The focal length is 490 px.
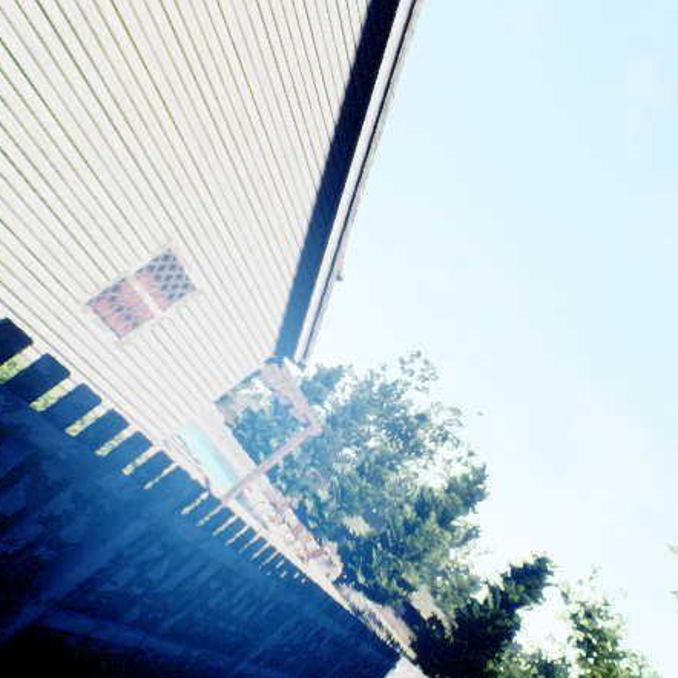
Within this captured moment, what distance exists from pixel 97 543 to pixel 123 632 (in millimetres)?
1019

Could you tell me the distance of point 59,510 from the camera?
7.36ft

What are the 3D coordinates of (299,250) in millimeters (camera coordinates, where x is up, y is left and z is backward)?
(1468, 685, -8668)

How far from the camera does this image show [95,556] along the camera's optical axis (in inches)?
95.2

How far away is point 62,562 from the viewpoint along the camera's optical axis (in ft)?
7.91

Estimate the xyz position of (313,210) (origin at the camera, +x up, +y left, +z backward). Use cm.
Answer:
(207, 43, -843)

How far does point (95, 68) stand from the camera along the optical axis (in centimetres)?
565

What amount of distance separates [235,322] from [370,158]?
3.44 m

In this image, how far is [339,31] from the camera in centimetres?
722

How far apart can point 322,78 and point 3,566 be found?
23.1 ft

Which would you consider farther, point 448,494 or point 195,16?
point 448,494

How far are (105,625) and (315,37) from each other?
7.21 meters

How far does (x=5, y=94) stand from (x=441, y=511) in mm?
34203

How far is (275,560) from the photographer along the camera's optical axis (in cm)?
383

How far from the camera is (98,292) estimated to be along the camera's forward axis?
6.80 metres

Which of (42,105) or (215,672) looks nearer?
(215,672)

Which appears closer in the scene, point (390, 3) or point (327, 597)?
point (327, 597)

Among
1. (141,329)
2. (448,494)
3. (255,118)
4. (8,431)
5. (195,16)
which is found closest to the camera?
(8,431)

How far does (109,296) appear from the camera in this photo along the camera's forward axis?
728cm

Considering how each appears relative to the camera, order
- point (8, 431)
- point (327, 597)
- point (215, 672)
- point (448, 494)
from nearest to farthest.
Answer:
point (8, 431) < point (215, 672) < point (327, 597) < point (448, 494)

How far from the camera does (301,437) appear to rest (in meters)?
11.7

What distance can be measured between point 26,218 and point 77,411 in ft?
16.1

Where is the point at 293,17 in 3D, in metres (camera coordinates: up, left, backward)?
(4.04, 0.59, -6.74)
